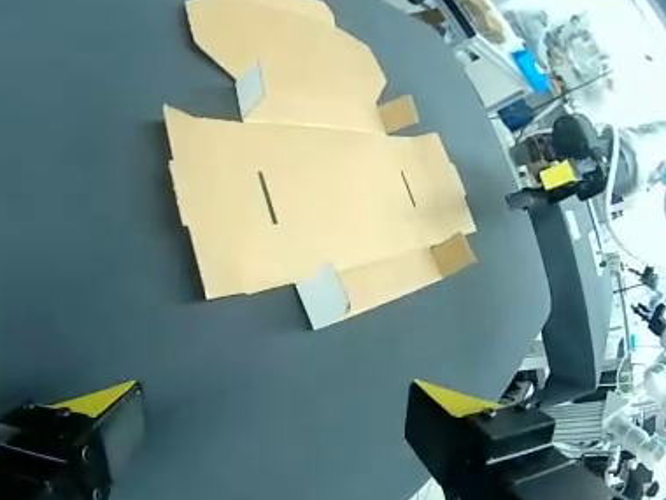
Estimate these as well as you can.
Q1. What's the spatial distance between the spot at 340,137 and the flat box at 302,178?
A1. 0.081 meters.

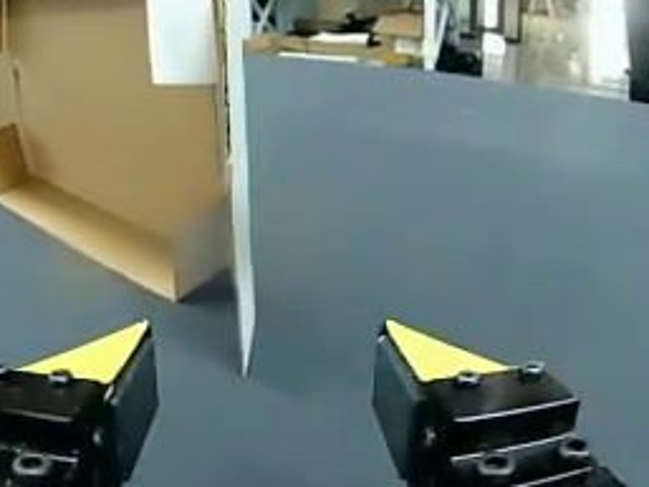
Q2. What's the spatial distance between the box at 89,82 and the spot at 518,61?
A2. 3.984 meters.

